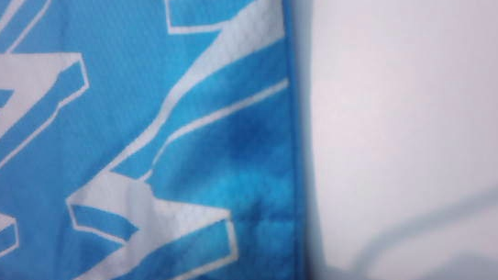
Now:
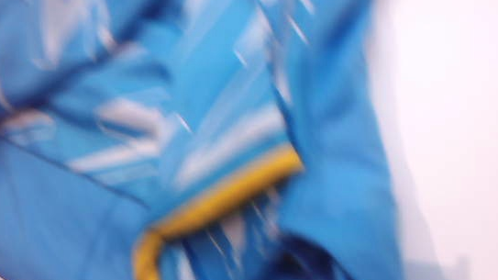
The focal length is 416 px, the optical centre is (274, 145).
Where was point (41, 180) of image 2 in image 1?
out of view
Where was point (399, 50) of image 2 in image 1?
out of view
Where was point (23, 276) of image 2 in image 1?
out of view
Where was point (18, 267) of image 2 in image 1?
out of view
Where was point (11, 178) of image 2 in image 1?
out of view
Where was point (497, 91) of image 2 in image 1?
out of view
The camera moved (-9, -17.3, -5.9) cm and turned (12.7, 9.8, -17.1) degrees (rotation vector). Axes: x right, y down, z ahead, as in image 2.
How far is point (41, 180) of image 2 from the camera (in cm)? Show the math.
In image 1: out of view, so can't triangulate
Depth ≈ 29.3 cm
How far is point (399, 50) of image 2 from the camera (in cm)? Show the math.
In image 1: out of view, so can't triangulate
Depth ≈ 22.4 cm
